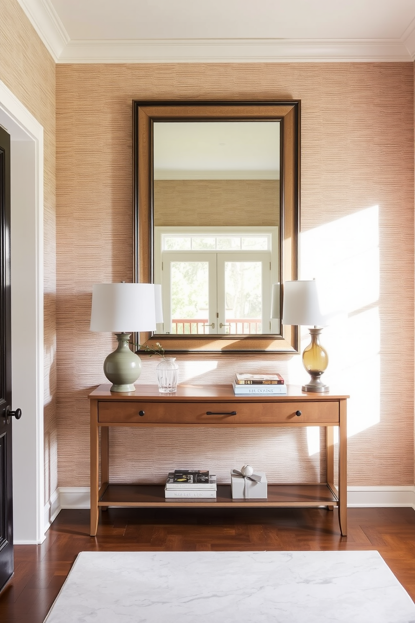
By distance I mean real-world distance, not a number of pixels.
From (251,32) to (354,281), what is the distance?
166 centimetres

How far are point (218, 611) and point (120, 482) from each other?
126cm

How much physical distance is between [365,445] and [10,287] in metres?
2.36

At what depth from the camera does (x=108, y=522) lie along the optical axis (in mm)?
2916

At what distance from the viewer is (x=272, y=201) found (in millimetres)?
3100

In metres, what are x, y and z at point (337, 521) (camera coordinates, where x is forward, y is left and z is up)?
(2.92, -0.78, -1.26)

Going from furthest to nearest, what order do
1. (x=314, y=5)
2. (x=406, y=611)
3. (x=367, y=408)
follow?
(x=367, y=408) > (x=314, y=5) > (x=406, y=611)

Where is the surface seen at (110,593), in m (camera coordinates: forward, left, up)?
(2.19, 0.44, -1.27)

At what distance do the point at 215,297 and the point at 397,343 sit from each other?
122cm

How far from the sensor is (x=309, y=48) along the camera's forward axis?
3.07 metres

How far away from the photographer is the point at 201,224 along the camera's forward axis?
121 inches

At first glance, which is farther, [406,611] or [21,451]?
[21,451]

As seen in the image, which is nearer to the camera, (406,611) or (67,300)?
(406,611)

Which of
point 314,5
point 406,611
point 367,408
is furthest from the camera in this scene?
point 367,408

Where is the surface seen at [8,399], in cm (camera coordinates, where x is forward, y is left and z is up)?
(234, 95, -42)

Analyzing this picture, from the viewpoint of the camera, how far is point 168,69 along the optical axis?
122 inches

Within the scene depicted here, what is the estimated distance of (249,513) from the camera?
9.98 feet

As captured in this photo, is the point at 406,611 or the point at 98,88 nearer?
the point at 406,611

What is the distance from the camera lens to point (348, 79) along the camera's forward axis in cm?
312

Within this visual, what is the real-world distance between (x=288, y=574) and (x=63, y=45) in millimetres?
3268

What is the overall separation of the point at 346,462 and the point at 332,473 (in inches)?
15.2

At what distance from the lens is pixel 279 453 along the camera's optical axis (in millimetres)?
3162

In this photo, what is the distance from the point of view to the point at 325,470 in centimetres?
316
